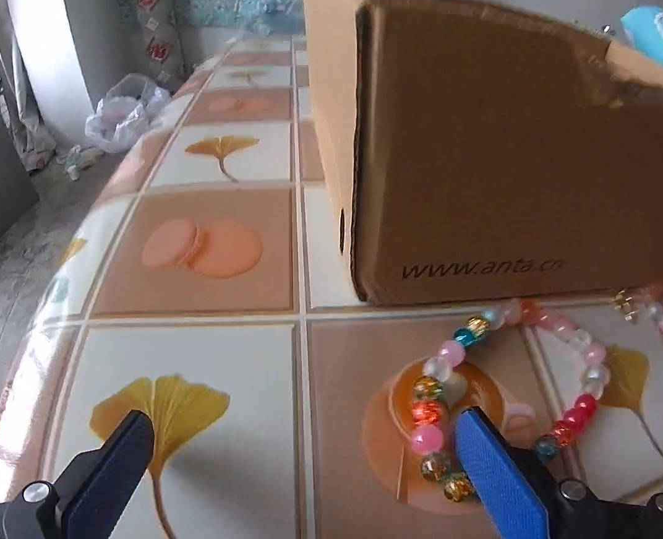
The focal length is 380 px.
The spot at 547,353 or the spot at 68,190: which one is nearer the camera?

spot at 547,353

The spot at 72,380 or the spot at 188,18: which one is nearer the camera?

spot at 72,380

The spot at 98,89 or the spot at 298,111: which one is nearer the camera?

spot at 298,111

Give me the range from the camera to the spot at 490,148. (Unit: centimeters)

11.8

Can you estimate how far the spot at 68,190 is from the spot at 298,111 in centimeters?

128.8

